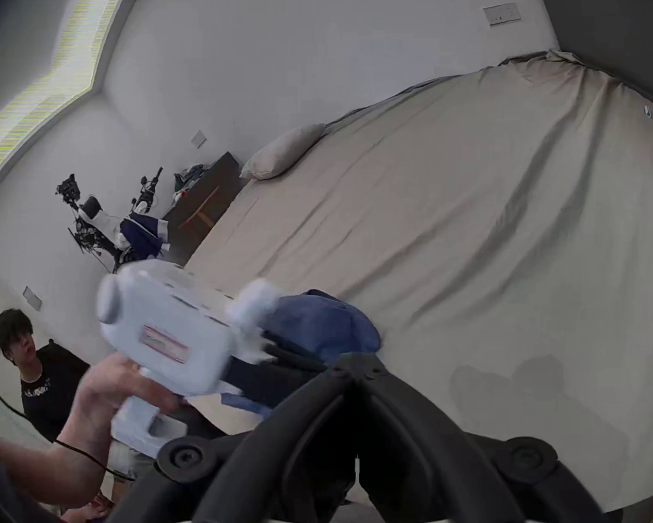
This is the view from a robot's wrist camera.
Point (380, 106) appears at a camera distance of 42 in.
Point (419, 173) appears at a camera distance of 19 in.
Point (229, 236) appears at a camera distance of 39 in.
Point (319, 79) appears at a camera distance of 45 in.
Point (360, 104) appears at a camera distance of 48 in.
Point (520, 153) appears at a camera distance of 14 in.
